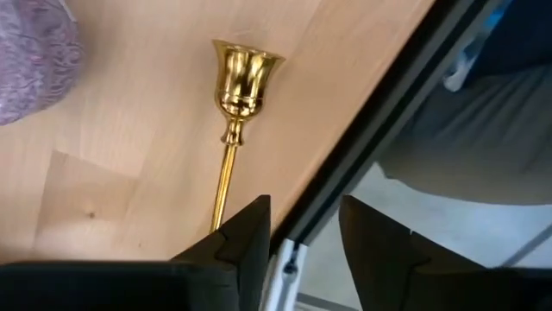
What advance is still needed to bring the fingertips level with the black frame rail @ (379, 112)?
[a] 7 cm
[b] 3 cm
[a] 7 cm
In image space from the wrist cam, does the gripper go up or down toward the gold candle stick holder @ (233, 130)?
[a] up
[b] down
[a] up
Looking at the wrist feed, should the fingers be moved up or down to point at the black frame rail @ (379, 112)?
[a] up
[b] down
[a] up
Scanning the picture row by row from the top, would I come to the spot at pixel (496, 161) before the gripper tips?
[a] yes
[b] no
[a] yes
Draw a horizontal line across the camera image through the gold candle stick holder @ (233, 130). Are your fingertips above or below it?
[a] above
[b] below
[b] below
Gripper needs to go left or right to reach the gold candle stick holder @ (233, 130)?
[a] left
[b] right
[a] left
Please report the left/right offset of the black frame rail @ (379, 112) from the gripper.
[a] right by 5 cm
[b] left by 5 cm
[a] right by 5 cm
